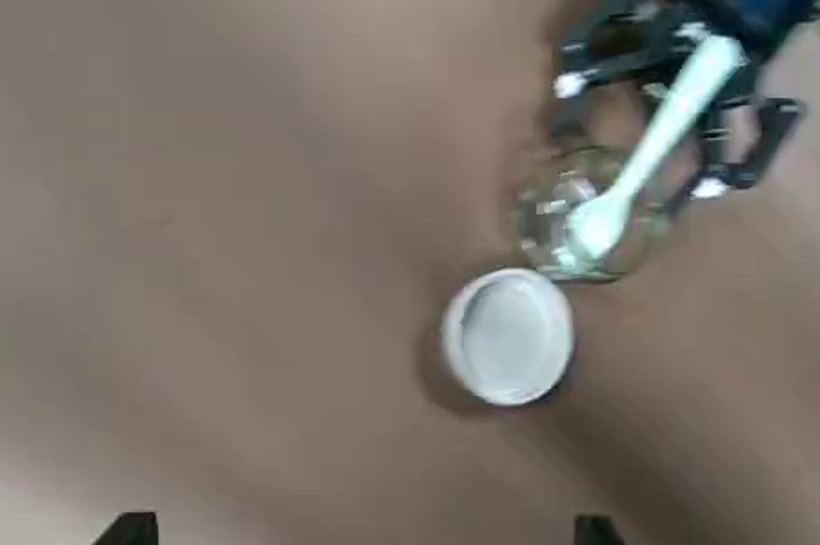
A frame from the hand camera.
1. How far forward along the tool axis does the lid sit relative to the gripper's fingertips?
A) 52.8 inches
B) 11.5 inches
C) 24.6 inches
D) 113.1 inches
B
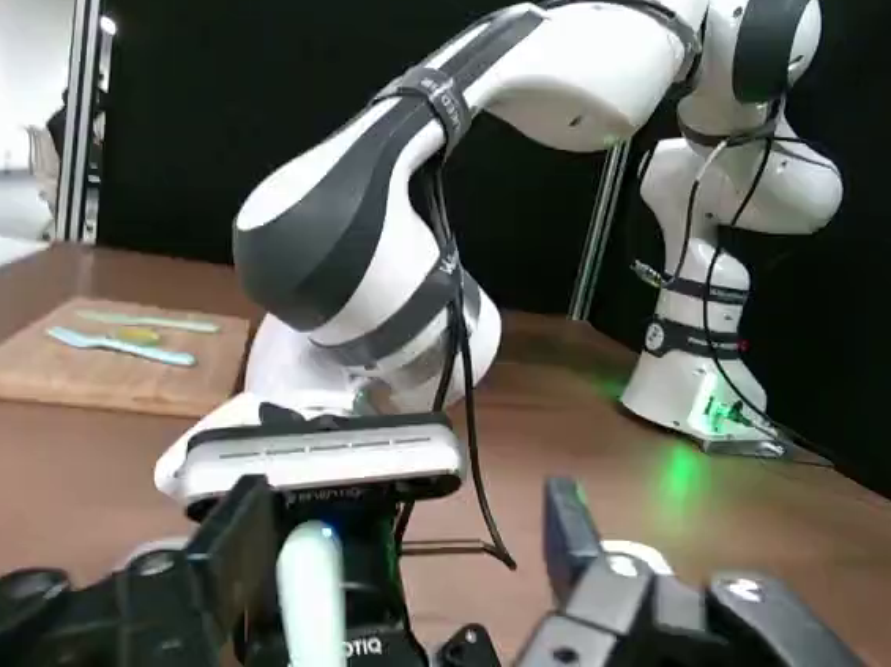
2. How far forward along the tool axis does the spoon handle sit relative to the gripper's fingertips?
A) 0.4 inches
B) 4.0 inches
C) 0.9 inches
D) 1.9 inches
D
